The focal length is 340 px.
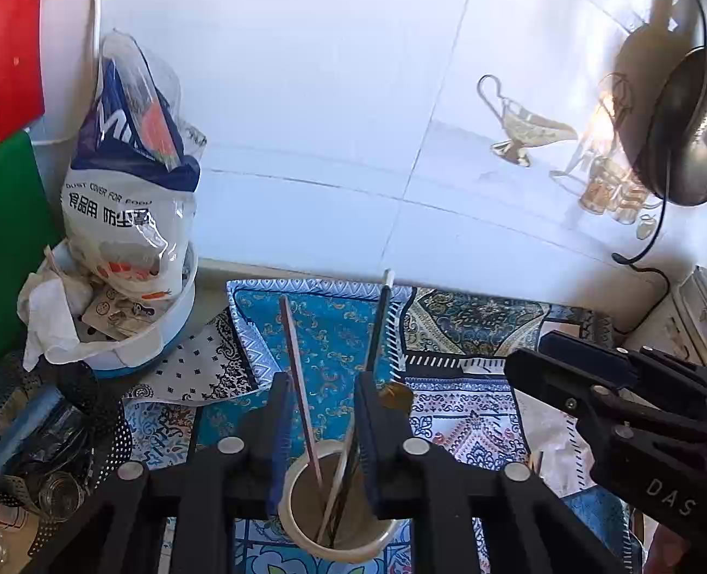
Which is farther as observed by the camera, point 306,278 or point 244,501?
point 306,278

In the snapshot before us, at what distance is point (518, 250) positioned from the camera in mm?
390

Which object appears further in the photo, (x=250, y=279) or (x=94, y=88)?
(x=250, y=279)

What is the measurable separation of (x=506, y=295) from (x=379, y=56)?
14.02 inches

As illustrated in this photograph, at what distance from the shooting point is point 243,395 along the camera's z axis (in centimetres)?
32.9

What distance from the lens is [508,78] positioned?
0.241 metres

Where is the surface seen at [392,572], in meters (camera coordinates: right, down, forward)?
(0.044, 0.270, 0.230)

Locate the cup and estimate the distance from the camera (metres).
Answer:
(303, 538), 0.175 metres

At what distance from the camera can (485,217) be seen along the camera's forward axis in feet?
1.173

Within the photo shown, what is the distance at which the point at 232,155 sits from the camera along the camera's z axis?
0.978 feet

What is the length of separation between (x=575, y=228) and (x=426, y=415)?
304 millimetres

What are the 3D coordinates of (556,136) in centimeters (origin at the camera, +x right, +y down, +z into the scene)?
(21.6, -15.8, 27.8)

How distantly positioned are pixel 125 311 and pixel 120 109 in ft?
0.658

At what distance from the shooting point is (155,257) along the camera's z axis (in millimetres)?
243

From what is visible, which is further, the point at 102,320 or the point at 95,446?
the point at 102,320

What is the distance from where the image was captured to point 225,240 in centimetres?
37.3

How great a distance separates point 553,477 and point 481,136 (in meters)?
0.420

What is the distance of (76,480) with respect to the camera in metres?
0.178
